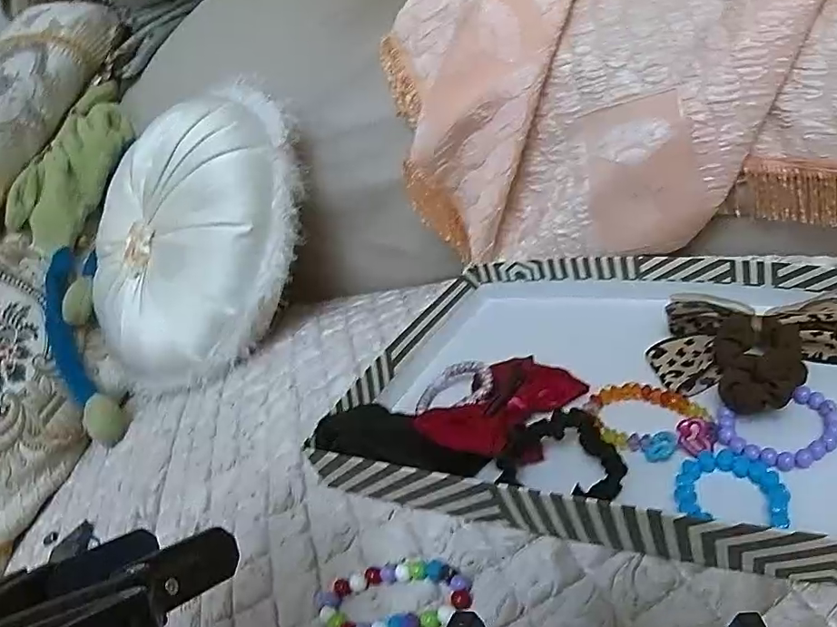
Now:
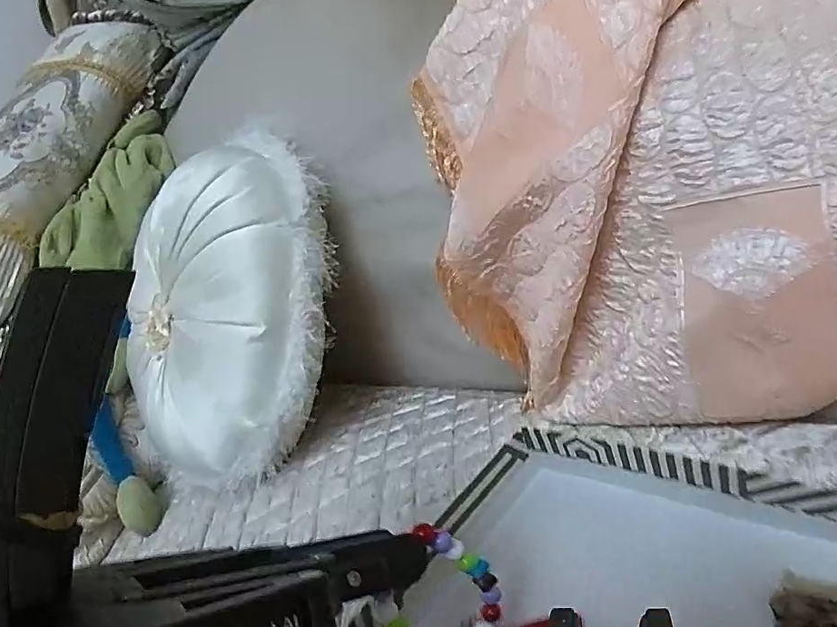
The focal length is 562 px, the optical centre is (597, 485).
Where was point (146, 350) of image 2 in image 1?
[121, 273]
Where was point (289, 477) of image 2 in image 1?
[260, 359]
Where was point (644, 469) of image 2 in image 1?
[566, 275]
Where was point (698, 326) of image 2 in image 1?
[598, 188]
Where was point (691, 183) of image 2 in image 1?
[591, 97]
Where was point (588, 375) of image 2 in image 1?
[516, 240]
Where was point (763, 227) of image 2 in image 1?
[641, 119]
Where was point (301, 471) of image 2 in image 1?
[271, 352]
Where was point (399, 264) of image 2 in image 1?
[358, 184]
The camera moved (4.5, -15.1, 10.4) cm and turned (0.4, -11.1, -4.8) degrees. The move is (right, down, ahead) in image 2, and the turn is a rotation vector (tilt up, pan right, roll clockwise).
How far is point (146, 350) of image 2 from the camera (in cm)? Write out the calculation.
Match in image 1: (121, 273)
Lens distortion: too large to triangulate
Depth by eye ≈ 46.6 cm
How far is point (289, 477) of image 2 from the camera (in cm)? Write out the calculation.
Match in image 1: (260, 359)
Lens distortion: too large to triangulate
Depth by eye ≈ 47.5 cm
